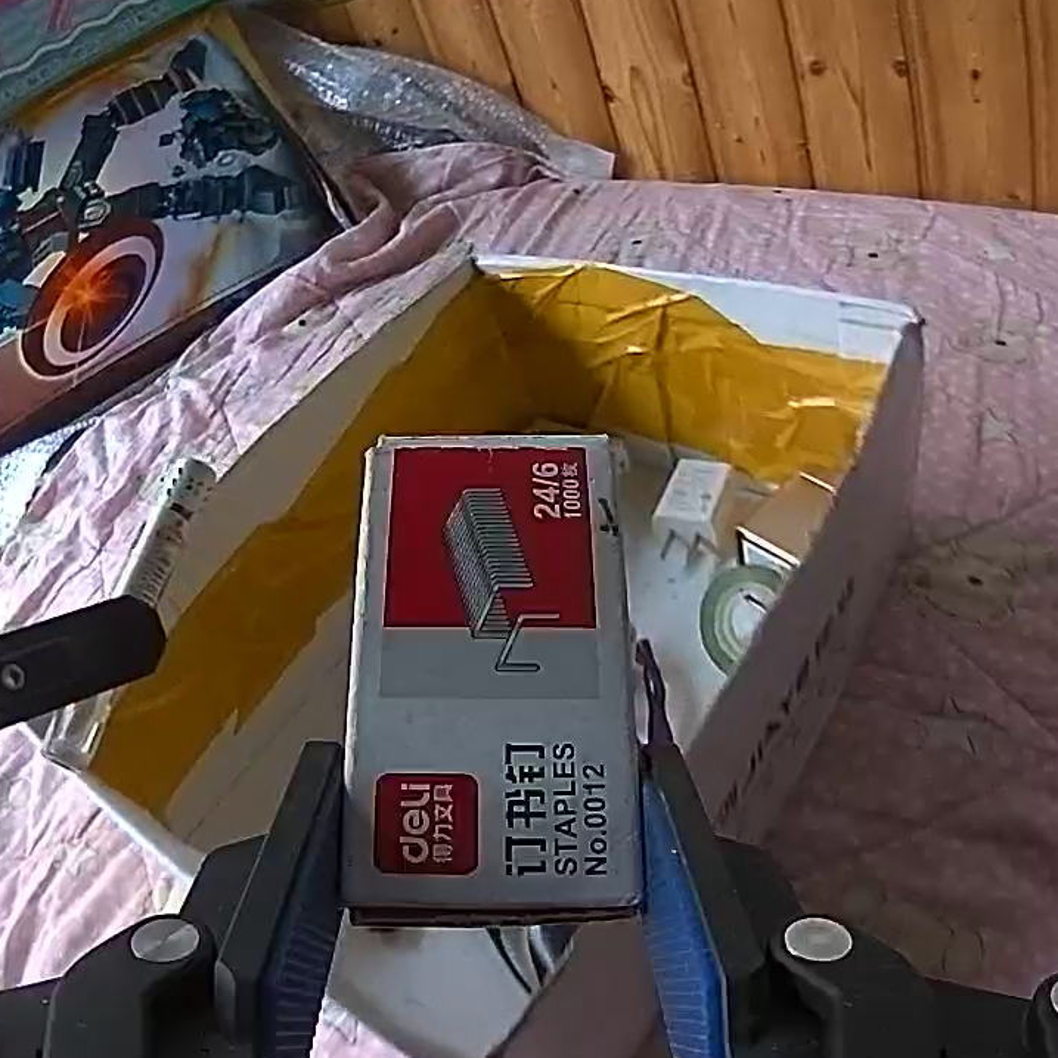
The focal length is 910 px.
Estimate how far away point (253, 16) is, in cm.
79.6
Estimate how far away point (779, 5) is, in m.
0.56
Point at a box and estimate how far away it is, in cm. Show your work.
Location: (492, 694)
Edges: (351, 679), (630, 679)
Apparent size = 630 - 351 = 279 px
Physical size ≈ 3.6 cm
Depth = focal length × physical size / apparent size = 910 × 3.6 / 279 = 11.7 cm
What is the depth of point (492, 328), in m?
0.46
